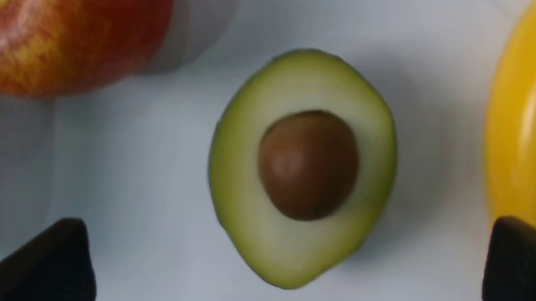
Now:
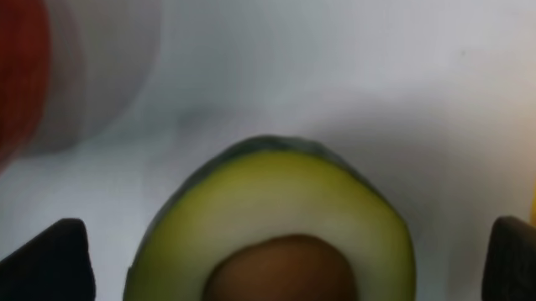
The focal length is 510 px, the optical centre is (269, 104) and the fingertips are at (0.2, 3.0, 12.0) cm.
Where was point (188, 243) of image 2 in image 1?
[253, 109]
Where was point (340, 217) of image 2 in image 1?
[348, 100]
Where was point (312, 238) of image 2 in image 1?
[329, 113]
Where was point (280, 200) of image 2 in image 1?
[310, 85]
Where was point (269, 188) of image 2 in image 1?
[303, 76]
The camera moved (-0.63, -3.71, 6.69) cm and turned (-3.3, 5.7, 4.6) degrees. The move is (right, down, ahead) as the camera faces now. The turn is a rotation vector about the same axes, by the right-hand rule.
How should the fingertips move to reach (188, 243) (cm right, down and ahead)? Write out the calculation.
In image 1: (253, 109)
Lens distortion: small
Without the rotation = (253, 109) rotated by (3.3, -5.7, -4.6) degrees = (201, 83)
Disparity in y = 83 - 243 = -160 px
Pixels from centre = 83 - 104 = -21 px
Depth = (focal length * move down - pixels from centre * move ahead) / disparity = (510 * (-3.71) - (-21) * 6.69) / (-160) = (-1892.1 - (-140.49)) / (-160) = -1751.61 / (-160) = 10.9 cm
Right of the camera = (x - centre x) * depth / focal length = (188 - 269) * 10.9 / 510 = -1.7 cm
Down from the camera = (y - centre y) * depth / focal length = (243 - 104) * 10.9 / 510 = 3.0 cm
Offset = (right, down, depth) - fingertips = (-1.7, 3.0, 10.9) - (0.2, 3.0, 12.0) = (-1.9, 0.0, -1.1) cm
Between the fingers? maybe
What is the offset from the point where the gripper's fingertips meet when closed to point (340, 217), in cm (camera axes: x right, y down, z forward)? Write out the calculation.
In image 1: (348, 100)
Lens distortion: small
Without the rotation = (348, 100) rotated by (3.3, -5.7, -4.6) degrees = (295, 67)
Disparity in y = 67 - 217 = -150 px
Pixels from centre = 67 - 104 = -37 px
Depth = (focal length * move down - pixels from centre * move ahead) / disparity = (510 * (-3.71) - (-37) * 6.69) / (-150) = (-1892.1 - (-247.53)) / (-150) = -1644.57 / (-150) = 11.0 cm
Right of the camera = (x - centre x) * depth / focal length = (340 - 269) * 11.0 / 510 = 1.5 cm
Down from the camera = (y - centre y) * depth / focal length = (217 - 104) * 11.0 / 510 = 2.4 cm
Offset = (right, down, depth) - fingertips = (1.5, 2.4, 11.0) - (0.2, 3.0, 12.0) = (1.3, -0.6, -1.0) cm
Between the fingers? yes
